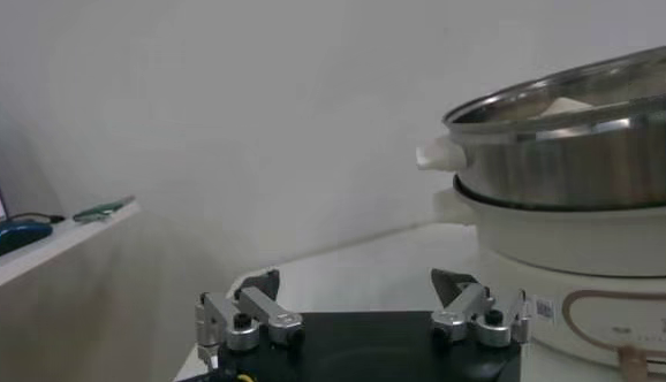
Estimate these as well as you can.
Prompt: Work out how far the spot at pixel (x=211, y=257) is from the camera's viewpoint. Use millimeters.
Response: ~762mm

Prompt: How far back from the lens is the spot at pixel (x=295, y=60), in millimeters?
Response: ~653mm

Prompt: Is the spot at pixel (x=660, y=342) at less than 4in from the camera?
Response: No

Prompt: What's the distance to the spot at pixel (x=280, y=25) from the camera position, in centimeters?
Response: ~64.0cm

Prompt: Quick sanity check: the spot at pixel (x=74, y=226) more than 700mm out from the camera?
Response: No

